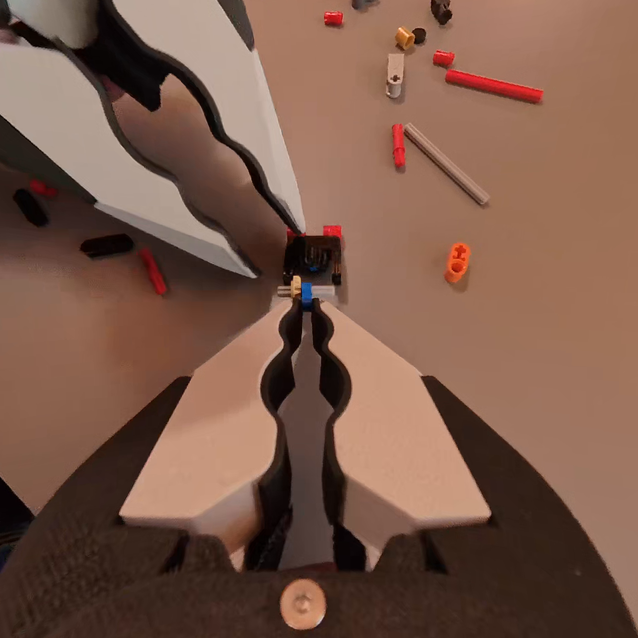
Prompt: Which is the more distant of pixel column 123, row 253 and pixel column 55, row 635? Tell me briefly.
Response: Pixel column 123, row 253 is farther.

Prompt: Which is the more distant of pixel column 450, row 232 and pixel column 218, row 377? Tell me briefly.
Response: Pixel column 450, row 232 is farther.

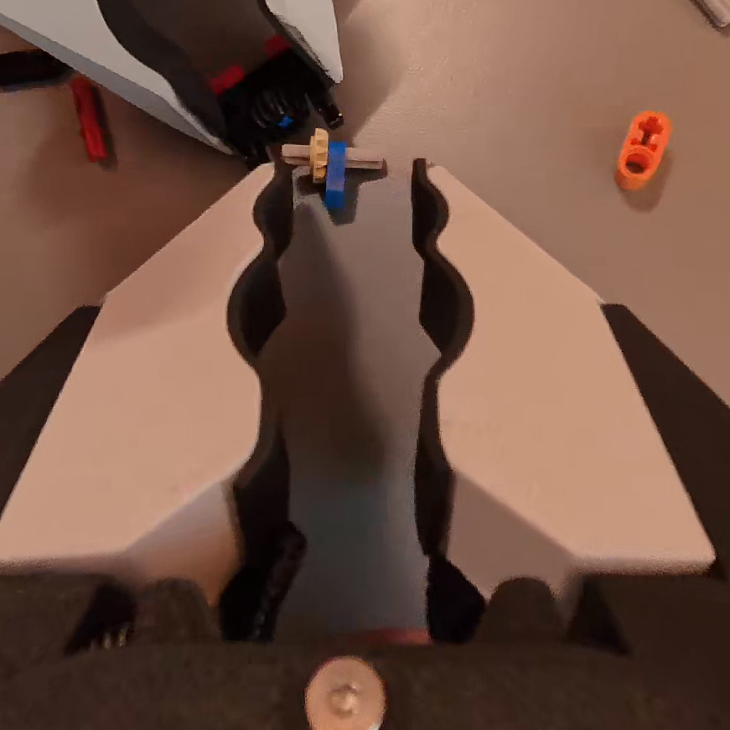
Prompt: Which is the more distant of pixel column 475, row 217 and pixel column 598, row 623? Tell me briefly.
Response: Pixel column 475, row 217 is farther.

Prompt: Which is the more distant of pixel column 81, row 609 and pixel column 363, row 442? Tell me briefly.
Response: Pixel column 363, row 442 is farther.

